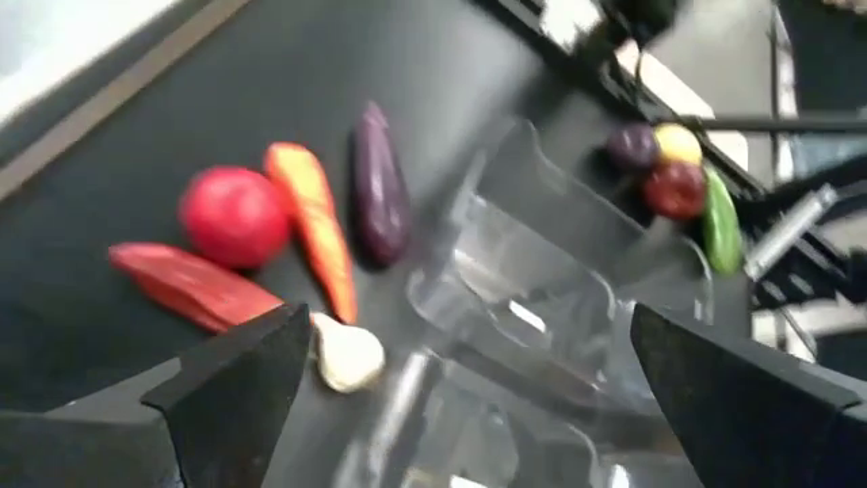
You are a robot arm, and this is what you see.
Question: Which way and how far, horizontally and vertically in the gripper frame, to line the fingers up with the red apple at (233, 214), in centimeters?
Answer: The in-plane displacement from the gripper axis to the red apple at (233, 214) amounts to 14.4 cm left and 2.2 cm down.

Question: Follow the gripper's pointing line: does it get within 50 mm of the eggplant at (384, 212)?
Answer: No.

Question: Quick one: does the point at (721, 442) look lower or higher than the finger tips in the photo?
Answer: In the photo, the point at (721, 442) appears lower than the finger tips.

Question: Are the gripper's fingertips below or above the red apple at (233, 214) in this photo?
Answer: The gripper's fingertips appear below the red apple at (233, 214) in the photo.

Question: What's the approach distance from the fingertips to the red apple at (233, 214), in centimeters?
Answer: The approach depth from the fingertips to the red apple at (233, 214) is about 18.0 cm.

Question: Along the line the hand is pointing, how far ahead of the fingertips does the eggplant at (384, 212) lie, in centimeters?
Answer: Ignoring sideways offset, the eggplant at (384, 212) is ahead of the fingertips along the gripper's axis by 25.7 cm.

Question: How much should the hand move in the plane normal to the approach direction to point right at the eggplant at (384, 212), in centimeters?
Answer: To line the gripper up with the eggplant at (384, 212) in its own frame, it should move 5.5 cm left and 4.2 cm down.

